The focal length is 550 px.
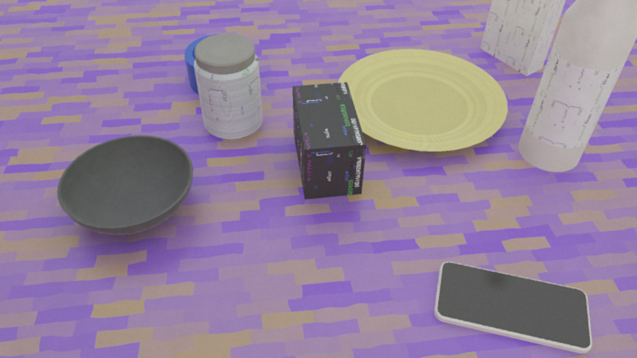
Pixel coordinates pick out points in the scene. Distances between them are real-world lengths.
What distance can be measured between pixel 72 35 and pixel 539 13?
72.9cm

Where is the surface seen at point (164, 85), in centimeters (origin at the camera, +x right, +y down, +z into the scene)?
(-22.7, -13.8, 81.4)

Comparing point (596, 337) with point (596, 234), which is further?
point (596, 234)

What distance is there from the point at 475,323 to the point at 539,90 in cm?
29.7

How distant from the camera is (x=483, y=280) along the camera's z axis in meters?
0.565

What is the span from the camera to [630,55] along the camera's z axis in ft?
2.898

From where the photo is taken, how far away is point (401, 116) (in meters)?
0.761

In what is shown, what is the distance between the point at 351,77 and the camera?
2.637 feet

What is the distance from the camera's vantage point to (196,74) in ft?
2.210

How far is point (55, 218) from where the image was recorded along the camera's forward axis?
62.9 cm

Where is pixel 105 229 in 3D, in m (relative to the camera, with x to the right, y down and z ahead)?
(-0.218, 0.051, 0.564)

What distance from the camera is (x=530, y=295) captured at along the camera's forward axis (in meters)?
0.553

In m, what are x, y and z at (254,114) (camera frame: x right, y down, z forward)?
(-0.083, -0.084, 0.713)

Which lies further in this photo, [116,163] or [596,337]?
[116,163]

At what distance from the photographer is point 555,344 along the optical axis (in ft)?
1.695

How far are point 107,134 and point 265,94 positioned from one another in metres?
0.224

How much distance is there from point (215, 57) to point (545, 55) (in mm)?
501

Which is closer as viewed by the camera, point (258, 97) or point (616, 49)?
point (616, 49)

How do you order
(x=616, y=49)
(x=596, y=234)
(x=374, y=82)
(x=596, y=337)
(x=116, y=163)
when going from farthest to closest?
1. (x=374, y=82)
2. (x=116, y=163)
3. (x=596, y=234)
4. (x=616, y=49)
5. (x=596, y=337)

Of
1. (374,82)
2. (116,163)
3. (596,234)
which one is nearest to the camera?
(596,234)

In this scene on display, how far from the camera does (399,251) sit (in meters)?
0.601

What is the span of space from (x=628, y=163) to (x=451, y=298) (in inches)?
13.23

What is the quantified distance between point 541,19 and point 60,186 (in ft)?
2.174
